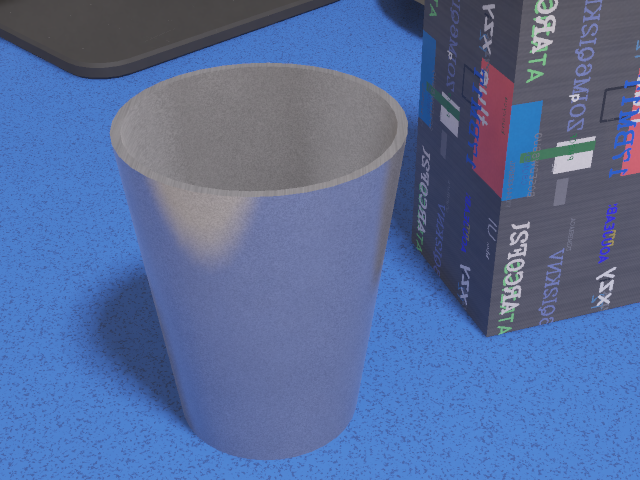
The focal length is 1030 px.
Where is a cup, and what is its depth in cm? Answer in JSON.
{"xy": [263, 257], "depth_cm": 27.9}
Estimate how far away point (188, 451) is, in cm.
33.8
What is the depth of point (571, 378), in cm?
36.8
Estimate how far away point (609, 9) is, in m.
0.328
